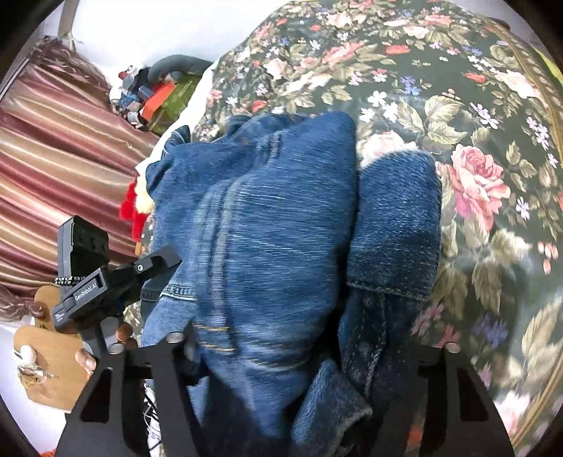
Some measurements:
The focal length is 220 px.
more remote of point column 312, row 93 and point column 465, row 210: point column 312, row 93
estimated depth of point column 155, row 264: 15.5 centimeters
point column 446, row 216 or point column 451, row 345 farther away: point column 446, row 216
